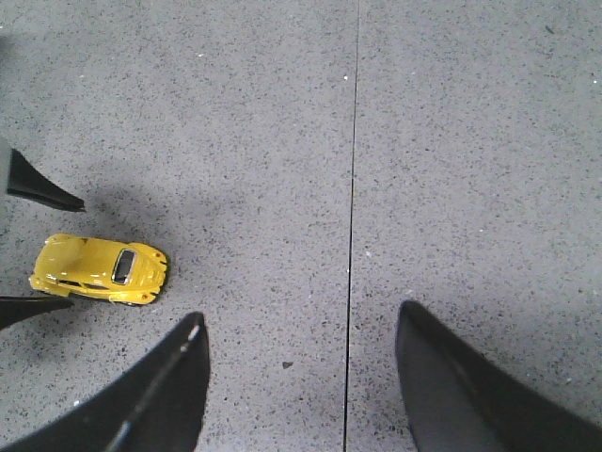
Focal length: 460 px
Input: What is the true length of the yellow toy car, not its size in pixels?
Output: about 9.8 cm
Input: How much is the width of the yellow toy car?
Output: about 4.4 cm
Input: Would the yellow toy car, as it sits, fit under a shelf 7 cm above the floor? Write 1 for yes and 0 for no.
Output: 1
